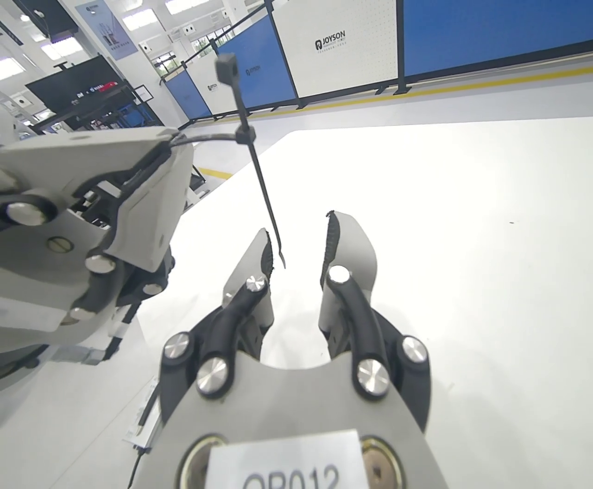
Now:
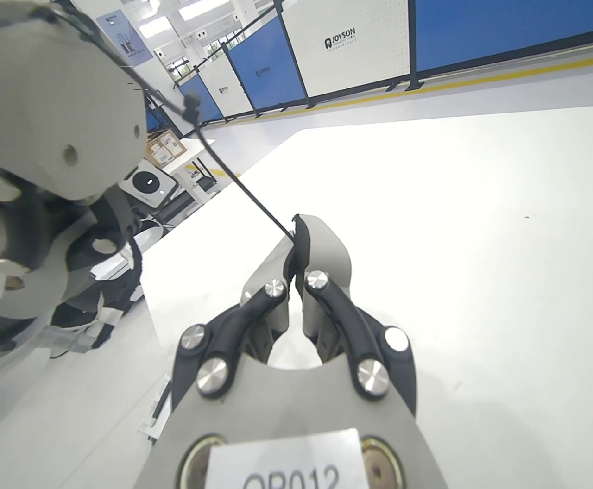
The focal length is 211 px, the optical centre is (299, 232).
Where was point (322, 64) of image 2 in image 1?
[312, 65]
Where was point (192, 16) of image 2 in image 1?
[180, 11]
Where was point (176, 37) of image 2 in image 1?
[162, 31]
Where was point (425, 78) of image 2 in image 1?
[412, 82]
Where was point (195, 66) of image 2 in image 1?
[183, 62]
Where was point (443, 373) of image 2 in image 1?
[436, 374]
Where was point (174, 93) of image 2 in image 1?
[160, 88]
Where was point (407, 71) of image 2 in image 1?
[396, 75]
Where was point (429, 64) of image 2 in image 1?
[416, 69]
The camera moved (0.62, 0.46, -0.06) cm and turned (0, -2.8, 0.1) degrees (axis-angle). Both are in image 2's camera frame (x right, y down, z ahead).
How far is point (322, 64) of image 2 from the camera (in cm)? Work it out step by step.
Match in image 1: (312, 65)
Lens distortion: small
Without the rotation = (312, 65) rotated by (0, 2.8, -0.1) degrees = (322, 64)
Disparity in x = 322 - 322 = 0 px, too small to triangulate
Depth by eye ≈ 229.3 cm
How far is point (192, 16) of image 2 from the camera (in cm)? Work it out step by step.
Match in image 1: (180, 11)
Lens distortion: small
Without the rotation = (180, 11) rotated by (0, 2.8, -0.1) degrees = (193, 17)
Disparity in x = 193 - 192 = 1 px, too small to triangulate
Depth by eye ≈ 368.2 cm
